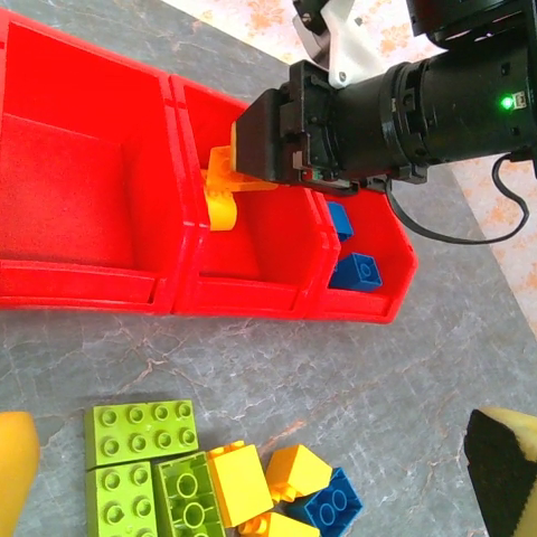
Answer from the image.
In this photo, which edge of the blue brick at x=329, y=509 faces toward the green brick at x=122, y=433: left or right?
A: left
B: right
A
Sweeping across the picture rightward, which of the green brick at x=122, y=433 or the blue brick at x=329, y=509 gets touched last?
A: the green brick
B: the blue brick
B
